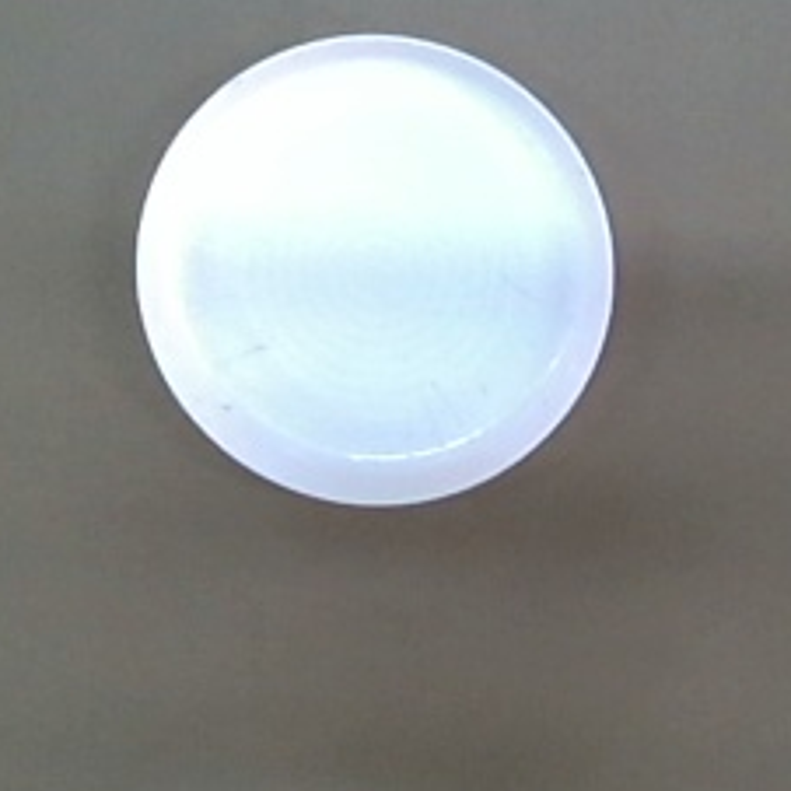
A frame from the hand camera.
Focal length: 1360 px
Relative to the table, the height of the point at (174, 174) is 1.6 centimeters.
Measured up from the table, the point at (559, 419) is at 2.0 centimeters.
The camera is 53.6 centimeters above the table.
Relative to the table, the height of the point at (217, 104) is 1.9 centimeters.
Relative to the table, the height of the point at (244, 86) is 1.8 centimeters.
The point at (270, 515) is 0.0 centimeters above the table.
